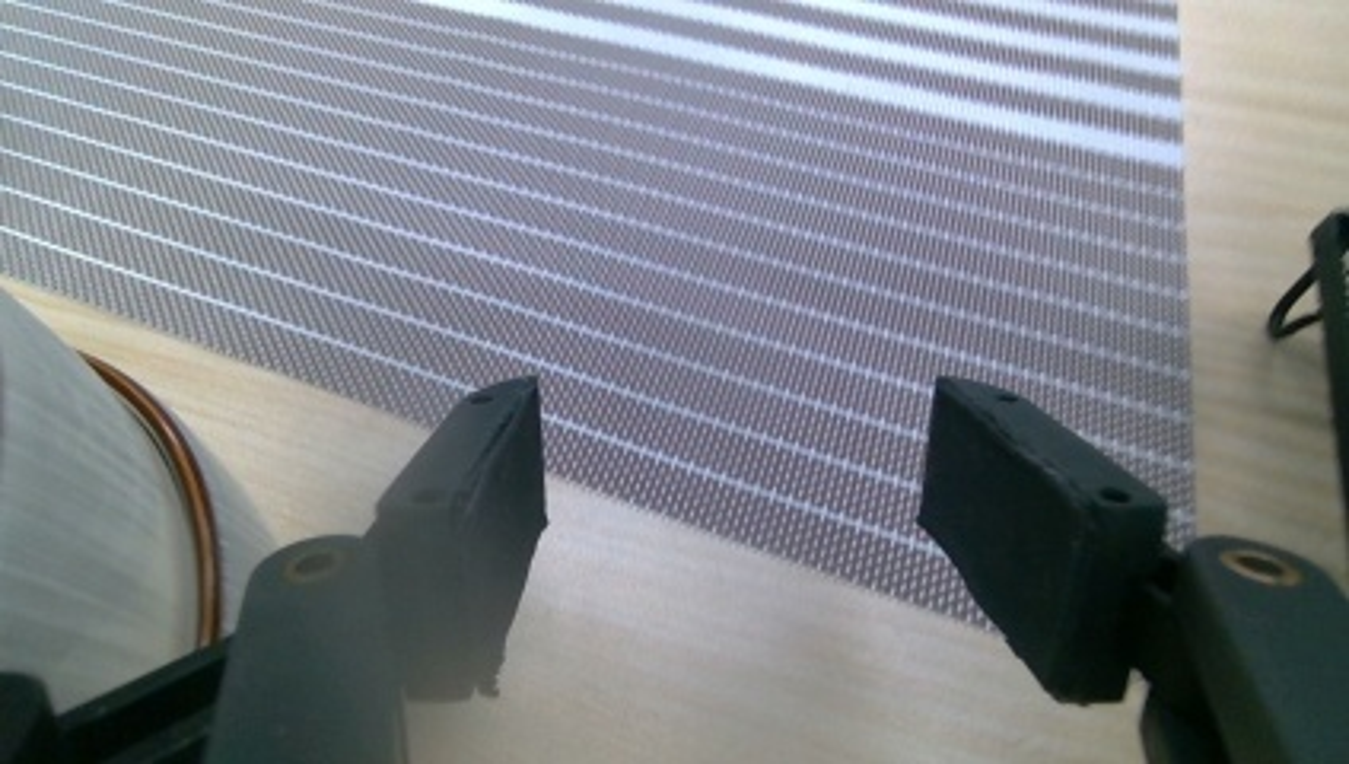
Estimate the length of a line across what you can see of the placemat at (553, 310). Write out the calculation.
True size ≈ 28.2 cm
Endpoints: (112, 310), (1185, 310)
Apparent size = 1185 − 112 = 1073 px
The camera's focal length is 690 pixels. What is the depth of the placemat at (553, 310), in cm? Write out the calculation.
Distance from the camera = focal length × true size ÷ apparent size = 690 × 28.2 ÷ 1073 = 18.1 cm
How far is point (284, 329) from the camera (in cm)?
17.8
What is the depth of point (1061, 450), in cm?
7.7
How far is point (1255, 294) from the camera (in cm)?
18.1
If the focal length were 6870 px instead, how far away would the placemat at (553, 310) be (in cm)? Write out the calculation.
Distance from the camera = focal length × true size ÷ apparent size = 6870 × 28.2 ÷ 1073 = 180.6 cm
